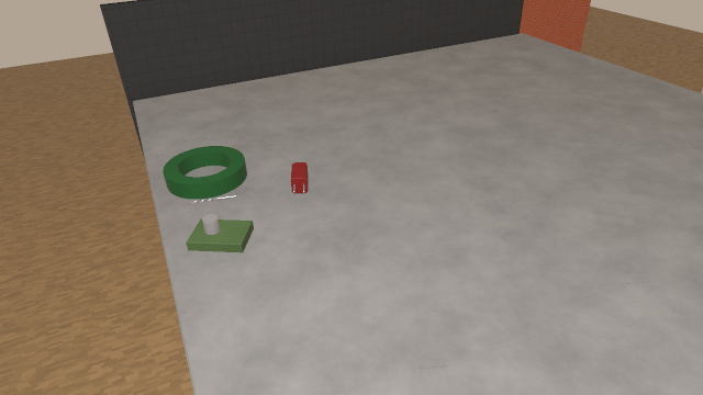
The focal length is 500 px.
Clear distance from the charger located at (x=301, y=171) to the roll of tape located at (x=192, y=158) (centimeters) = 7.0
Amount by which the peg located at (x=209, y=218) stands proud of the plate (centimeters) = 1.8
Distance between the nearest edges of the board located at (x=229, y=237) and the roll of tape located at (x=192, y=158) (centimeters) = 6.8
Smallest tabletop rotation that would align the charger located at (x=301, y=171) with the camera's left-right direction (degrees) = 86
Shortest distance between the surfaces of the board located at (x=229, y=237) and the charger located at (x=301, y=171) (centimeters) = 7.5
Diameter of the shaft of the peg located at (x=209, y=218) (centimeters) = 1.8
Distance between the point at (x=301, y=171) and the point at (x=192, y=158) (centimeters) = 18.1
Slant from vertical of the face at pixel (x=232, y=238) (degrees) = 88
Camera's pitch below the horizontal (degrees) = 33
